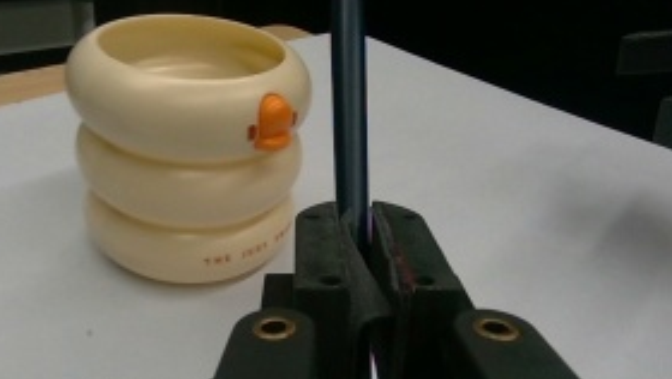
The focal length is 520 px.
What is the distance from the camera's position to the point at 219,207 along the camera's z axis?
21.4cm

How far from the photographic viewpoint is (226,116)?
0.631 feet

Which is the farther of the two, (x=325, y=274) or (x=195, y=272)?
(x=195, y=272)

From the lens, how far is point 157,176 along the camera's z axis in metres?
0.204

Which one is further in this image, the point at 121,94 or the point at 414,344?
the point at 121,94

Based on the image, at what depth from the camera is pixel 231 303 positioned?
0.235 meters

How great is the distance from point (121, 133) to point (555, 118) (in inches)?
16.67

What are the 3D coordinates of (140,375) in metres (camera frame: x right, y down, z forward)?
(-0.076, 0.072, 0.194)

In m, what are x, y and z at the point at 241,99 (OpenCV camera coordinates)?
(-0.036, -0.033, 0.195)

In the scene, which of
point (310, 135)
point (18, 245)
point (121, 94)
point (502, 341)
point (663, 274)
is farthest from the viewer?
point (310, 135)

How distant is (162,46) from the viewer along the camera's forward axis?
0.250 metres

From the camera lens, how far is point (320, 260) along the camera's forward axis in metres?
0.083

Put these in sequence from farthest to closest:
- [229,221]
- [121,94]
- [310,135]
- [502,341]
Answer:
1. [310,135]
2. [229,221]
3. [121,94]
4. [502,341]

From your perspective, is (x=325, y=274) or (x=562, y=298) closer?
(x=325, y=274)

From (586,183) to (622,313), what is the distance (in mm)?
146

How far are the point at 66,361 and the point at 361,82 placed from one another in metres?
0.168

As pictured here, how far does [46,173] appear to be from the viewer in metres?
0.296

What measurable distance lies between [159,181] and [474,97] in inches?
15.06

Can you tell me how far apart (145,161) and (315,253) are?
0.140m

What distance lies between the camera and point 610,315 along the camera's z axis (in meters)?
0.277

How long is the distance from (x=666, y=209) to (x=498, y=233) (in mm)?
153

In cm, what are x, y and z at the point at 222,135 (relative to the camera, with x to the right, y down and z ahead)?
(-4.3, -2.0, 19.5)

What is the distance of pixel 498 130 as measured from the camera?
0.460 meters
